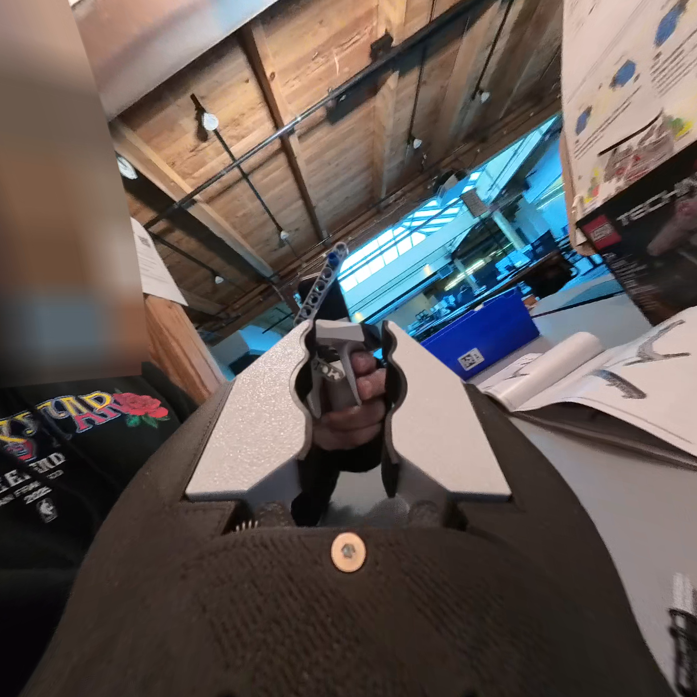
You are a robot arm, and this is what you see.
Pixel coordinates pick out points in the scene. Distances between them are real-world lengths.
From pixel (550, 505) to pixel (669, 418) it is 17 cm.
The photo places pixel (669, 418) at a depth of 16 cm.
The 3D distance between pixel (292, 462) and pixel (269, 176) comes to 425 cm.
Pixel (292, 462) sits 7 cm from the camera.
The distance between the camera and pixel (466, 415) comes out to 8 cm.
